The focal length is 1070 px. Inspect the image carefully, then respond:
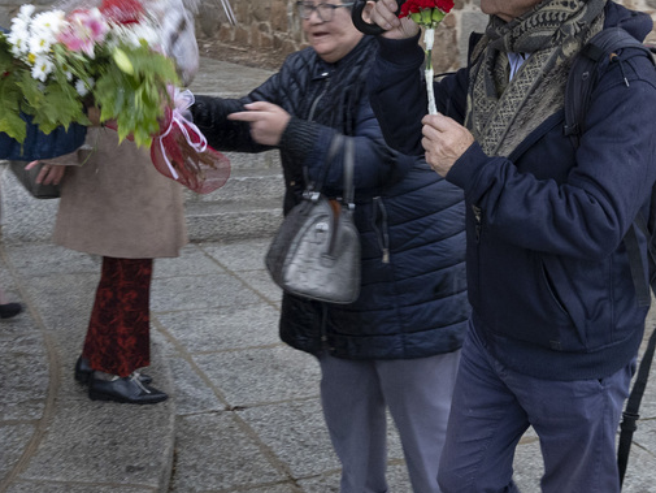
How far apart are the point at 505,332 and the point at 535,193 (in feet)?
1.25

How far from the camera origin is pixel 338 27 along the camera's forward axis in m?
2.89

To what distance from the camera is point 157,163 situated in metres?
2.86

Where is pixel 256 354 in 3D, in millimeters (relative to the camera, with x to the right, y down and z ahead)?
(-315, 467, 4735)

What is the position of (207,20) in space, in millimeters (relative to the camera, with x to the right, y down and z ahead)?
(-380, -709, 3300)

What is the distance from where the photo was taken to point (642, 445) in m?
3.99

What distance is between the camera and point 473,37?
8.62 feet

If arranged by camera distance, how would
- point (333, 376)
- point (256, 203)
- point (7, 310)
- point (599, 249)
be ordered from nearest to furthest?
point (599, 249) < point (333, 376) < point (7, 310) < point (256, 203)

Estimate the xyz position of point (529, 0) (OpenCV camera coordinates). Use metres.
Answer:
(0.44, -0.54, 2.32)

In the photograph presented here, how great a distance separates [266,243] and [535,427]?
424cm

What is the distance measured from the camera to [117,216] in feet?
12.3

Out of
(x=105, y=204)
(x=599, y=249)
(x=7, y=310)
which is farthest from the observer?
(x=7, y=310)

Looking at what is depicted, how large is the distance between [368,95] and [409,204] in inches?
13.8

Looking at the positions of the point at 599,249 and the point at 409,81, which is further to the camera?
the point at 409,81

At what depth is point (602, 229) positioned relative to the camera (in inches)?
84.0

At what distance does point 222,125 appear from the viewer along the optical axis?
2991mm

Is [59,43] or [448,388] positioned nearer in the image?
[59,43]

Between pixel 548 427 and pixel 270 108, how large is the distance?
1.06 m

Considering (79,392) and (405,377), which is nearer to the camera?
(405,377)

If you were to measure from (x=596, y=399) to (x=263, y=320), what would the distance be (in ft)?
9.64

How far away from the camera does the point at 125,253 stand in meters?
3.75

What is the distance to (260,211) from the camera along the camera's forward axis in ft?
22.2

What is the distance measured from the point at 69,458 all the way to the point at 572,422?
5.60ft
